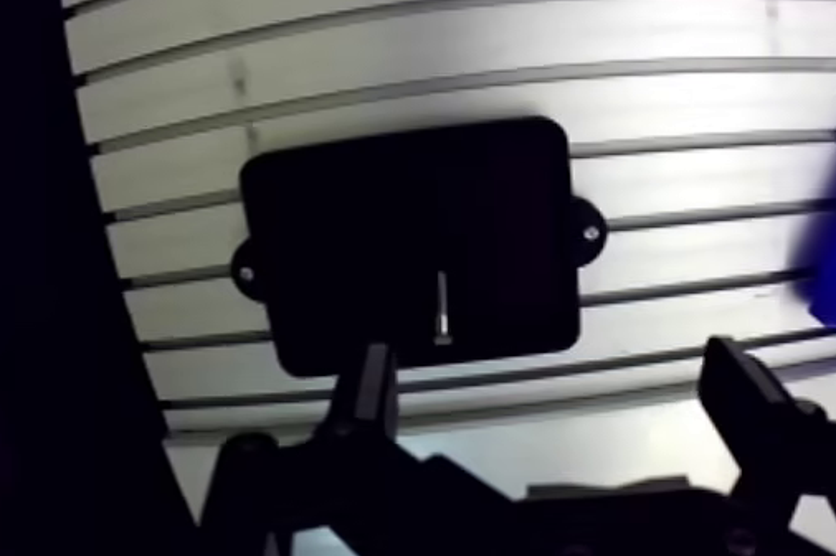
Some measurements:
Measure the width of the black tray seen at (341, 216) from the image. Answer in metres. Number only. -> 0.150
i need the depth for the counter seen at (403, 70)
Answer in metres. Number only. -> 0.365
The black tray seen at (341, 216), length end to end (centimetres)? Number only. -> 24.2
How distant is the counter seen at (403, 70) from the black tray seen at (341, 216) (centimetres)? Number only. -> 9.7
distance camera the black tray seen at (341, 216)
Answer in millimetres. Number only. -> 384
